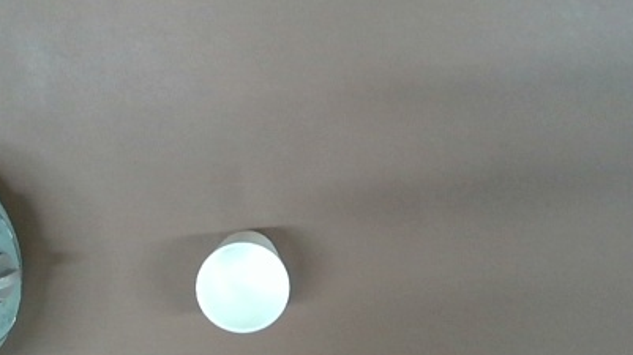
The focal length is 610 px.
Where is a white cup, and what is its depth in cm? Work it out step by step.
Pixel: (243, 286)
Opposite edges: (212, 252), (278, 318)
Size in pixels = sqrt((278 - 212)^2 + (318 - 252)^2) = 93 px
Real size: about 7.7 cm
Depth = focal length * real size / size in pixels = 610 * 7.7 / 93 = 50.5 cm
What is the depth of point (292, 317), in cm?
59.4
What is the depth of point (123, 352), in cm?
60.5
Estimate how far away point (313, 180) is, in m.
0.570
